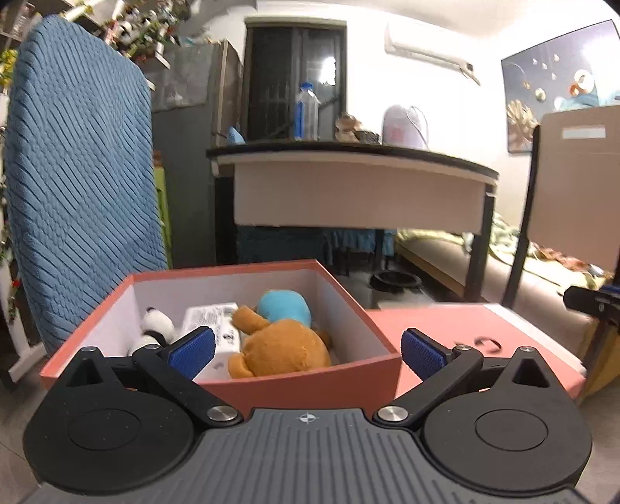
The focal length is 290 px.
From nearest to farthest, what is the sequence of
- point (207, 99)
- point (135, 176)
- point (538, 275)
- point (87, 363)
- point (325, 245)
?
1. point (87, 363)
2. point (135, 176)
3. point (538, 275)
4. point (325, 245)
5. point (207, 99)

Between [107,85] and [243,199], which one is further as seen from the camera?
[243,199]

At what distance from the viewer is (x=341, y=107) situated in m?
2.309

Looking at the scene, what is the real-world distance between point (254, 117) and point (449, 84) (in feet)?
6.271

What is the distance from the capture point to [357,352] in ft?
1.075

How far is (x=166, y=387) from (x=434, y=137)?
284.0 centimetres

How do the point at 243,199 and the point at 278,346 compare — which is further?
the point at 243,199

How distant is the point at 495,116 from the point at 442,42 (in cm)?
90.3

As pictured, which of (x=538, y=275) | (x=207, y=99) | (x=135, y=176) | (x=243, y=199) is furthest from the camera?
(x=207, y=99)

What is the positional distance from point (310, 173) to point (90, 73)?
50.9 cm

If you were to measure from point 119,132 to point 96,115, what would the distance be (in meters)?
0.075

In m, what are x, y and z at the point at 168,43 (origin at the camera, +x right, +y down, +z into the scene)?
(-0.957, -1.497, 1.413)

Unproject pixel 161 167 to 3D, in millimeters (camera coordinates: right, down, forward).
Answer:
(-926, -585, 1608)

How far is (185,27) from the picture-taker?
1.617 m

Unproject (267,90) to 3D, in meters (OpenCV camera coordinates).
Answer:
(-0.356, -1.521, 2.274)

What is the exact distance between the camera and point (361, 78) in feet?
7.211

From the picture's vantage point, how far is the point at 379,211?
69.2 centimetres

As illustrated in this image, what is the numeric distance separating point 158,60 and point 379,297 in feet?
6.056

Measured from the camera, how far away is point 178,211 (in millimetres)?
1845

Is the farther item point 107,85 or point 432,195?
point 432,195

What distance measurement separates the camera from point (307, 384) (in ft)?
0.708

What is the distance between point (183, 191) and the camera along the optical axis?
1.809m

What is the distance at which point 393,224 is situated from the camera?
0.706 meters
